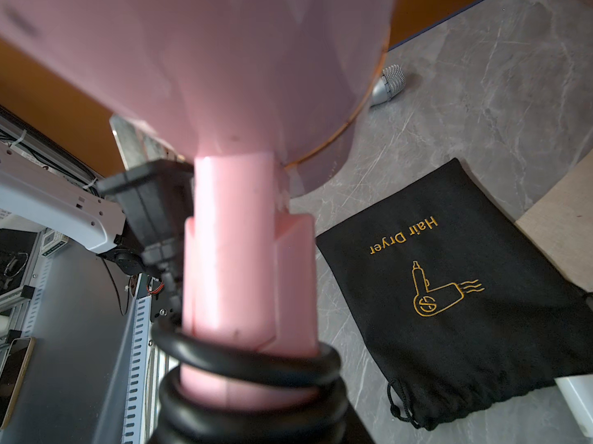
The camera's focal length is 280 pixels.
Prompt: Say the depth of the surface at <427, 158>.
Response: 43.4 centimetres

Prompt: camera to the surface at <310, 266> distance pls
Response: 6.6 centimetres

Prompt: The surface at <515, 252> is how far from the camera?
Response: 33.5 centimetres

Prompt: Can you tell how far the surface at <33, 413> is from the camera?
Response: 47.3 centimetres

Prompt: Tell me the distance from the camera to the surface at <511, 93>.
Response: 43.5 centimetres

Prompt: How far from the camera would you say the surface at <471, 300> is?
Response: 33.0 centimetres

Prompt: how far the surface at <471, 300> from the surface at <427, 158>
Response: 19.7 centimetres

